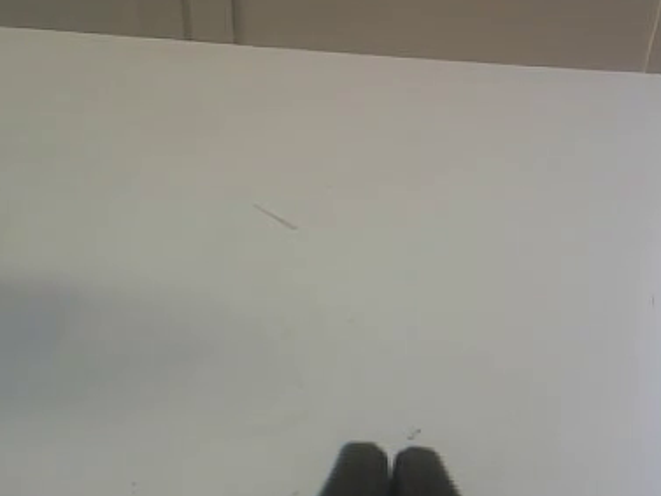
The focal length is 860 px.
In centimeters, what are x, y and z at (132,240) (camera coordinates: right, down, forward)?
(-10.4, -0.3, 46.6)

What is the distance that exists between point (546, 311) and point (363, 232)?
0.367ft

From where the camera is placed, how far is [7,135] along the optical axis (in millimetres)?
565

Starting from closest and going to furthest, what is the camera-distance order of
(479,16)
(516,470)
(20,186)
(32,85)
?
(516,470) < (20,186) < (32,85) < (479,16)

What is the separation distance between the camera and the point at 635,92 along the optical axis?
2.040ft

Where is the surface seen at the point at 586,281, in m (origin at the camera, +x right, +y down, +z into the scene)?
(0.130, 0.017, 0.432)

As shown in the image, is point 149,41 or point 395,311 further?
point 149,41

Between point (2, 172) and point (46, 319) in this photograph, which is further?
point (2, 172)

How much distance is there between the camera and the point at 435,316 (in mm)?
410

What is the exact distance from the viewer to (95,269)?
44.5 centimetres

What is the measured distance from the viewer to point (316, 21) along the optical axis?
0.937m

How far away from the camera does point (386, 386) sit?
0.371 meters

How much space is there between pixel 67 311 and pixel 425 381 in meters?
0.173

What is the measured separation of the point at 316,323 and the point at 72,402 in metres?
0.112

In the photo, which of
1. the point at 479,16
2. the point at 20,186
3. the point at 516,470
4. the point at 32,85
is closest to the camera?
the point at 516,470

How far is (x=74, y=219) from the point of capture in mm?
484

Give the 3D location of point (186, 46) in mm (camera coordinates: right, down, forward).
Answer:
(-111, -156, 690)

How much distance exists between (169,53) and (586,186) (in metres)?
0.342

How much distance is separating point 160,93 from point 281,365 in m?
0.301

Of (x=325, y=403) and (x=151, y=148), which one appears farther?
(x=151, y=148)

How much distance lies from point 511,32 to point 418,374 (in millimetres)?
651

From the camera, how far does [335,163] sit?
0.535m

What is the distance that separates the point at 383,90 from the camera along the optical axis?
2.048ft
